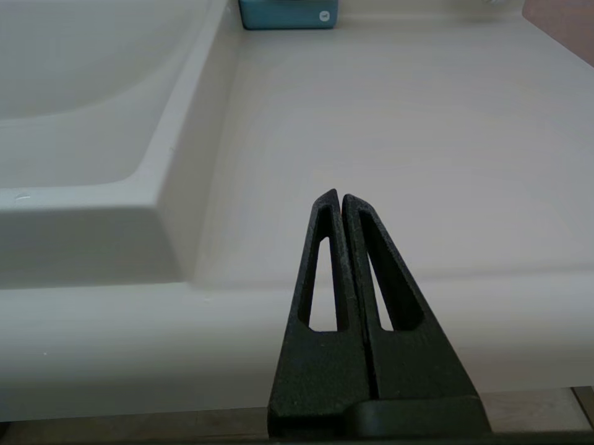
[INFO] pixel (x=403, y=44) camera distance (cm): 43.2
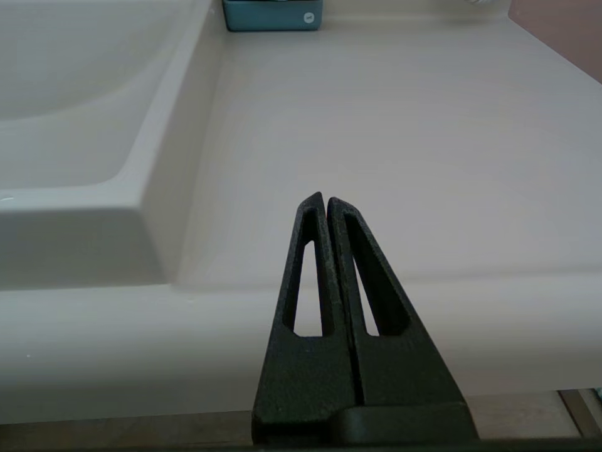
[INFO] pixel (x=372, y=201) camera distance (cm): 26.0
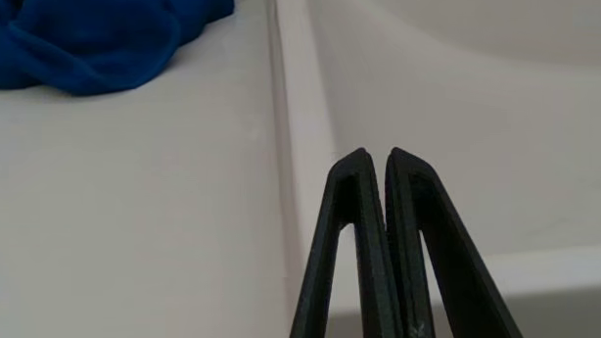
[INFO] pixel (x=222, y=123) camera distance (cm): 32.5
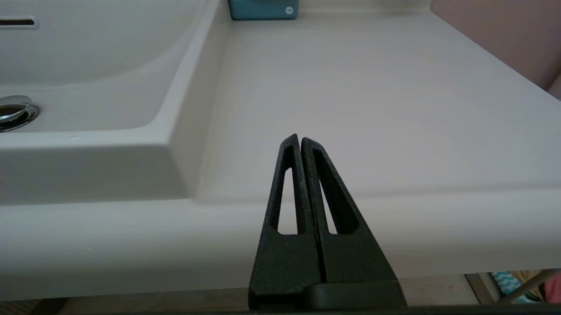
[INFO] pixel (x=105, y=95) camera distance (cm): 41.2
